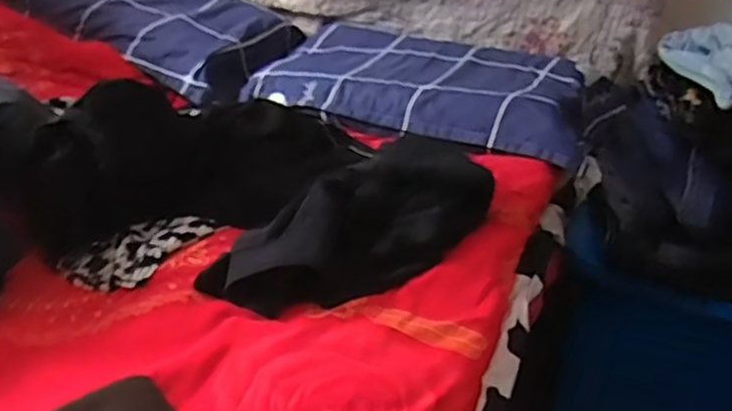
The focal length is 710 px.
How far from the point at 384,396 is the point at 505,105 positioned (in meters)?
0.646

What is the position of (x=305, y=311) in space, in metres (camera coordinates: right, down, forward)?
(-0.067, 0.118, 0.773)

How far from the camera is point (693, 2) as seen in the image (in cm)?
133.7

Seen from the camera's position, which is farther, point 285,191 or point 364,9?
point 364,9

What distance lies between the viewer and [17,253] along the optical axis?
840mm

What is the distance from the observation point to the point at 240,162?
105.5 cm

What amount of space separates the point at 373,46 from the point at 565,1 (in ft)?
1.238

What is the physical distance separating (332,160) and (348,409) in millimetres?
571

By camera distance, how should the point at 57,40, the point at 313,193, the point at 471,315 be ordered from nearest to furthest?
the point at 471,315, the point at 313,193, the point at 57,40

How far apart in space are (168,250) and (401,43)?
0.734 meters

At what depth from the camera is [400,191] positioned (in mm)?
925

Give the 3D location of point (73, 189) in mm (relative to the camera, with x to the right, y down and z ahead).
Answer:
(-375, -20, 901)

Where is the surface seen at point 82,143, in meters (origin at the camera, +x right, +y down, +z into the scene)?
(-0.364, -0.078, 0.906)

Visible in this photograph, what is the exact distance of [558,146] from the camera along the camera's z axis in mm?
1120

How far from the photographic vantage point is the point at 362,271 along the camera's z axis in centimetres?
80.0

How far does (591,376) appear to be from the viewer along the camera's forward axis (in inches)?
42.48

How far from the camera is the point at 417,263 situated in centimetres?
83.4

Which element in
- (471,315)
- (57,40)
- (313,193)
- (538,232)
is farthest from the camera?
(57,40)

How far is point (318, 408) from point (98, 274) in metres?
0.369

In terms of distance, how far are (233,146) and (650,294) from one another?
63.2cm

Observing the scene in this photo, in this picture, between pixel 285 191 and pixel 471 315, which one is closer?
pixel 471 315

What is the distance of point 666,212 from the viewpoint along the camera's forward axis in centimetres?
93.6
